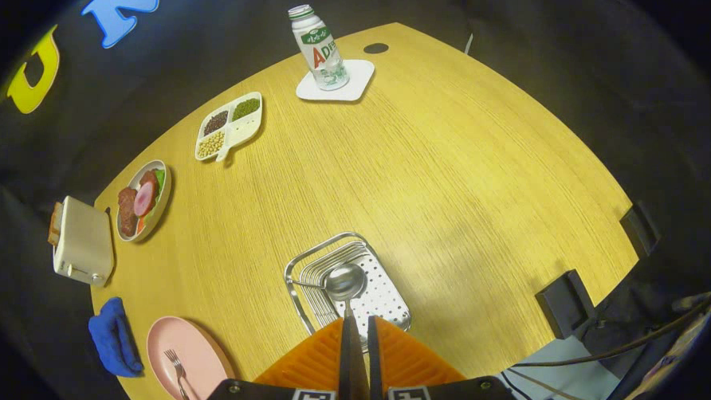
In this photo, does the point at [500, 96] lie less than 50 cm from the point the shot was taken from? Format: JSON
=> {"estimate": true}
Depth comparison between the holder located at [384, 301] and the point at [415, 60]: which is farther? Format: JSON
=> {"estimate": "point at [415, 60]"}
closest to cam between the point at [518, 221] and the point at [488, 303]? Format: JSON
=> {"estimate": "point at [488, 303]"}
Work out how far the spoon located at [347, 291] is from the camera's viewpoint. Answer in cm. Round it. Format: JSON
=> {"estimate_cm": 24}
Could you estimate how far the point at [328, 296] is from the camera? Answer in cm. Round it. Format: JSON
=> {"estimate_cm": 24}
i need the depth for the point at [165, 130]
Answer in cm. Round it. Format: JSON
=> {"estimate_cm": 60}
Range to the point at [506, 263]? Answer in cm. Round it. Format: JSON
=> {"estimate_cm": 24}
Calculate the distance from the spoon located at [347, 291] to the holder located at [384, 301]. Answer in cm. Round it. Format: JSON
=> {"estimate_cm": 4}
